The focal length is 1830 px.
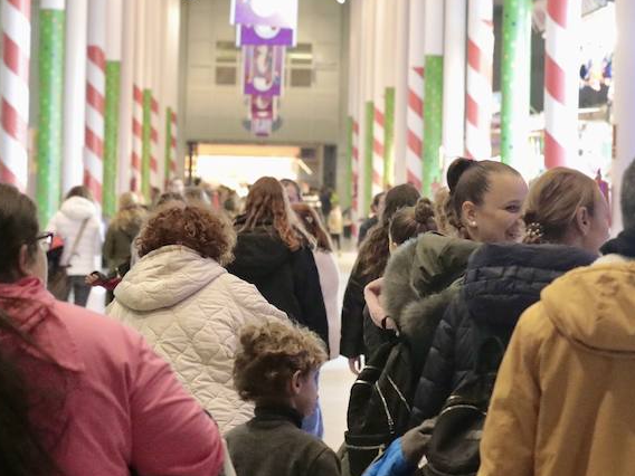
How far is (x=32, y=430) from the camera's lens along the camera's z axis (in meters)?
2.79

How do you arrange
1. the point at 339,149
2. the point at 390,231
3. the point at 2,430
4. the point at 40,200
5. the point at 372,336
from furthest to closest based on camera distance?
the point at 339,149, the point at 40,200, the point at 390,231, the point at 372,336, the point at 2,430

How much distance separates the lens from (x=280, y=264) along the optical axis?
6846 millimetres

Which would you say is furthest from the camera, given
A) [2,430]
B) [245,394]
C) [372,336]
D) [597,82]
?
[597,82]

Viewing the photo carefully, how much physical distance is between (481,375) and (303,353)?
66 cm

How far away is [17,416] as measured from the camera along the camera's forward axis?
9.10ft

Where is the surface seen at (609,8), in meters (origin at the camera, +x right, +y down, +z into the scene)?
(2.84, -2.23, 17.87)

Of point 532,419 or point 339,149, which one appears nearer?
point 532,419

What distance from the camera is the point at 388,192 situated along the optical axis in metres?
8.54

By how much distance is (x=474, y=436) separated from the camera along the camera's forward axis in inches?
144

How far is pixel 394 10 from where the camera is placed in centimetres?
3596

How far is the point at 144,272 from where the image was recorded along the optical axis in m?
4.96

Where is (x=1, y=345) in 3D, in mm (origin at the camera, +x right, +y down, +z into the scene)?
(-487, 166, 2816)

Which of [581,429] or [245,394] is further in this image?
[245,394]

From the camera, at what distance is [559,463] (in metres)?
3.05

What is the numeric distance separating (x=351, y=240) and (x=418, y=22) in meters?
16.7

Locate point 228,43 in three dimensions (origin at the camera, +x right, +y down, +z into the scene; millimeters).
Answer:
(-2484, -5449, 51154)

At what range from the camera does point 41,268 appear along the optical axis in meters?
3.12

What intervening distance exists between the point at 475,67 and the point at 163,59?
22928 mm

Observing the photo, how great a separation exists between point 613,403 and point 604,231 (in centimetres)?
79

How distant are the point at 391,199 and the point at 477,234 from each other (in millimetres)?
3680

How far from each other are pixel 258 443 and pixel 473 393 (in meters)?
0.77

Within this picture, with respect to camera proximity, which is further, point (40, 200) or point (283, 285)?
point (40, 200)
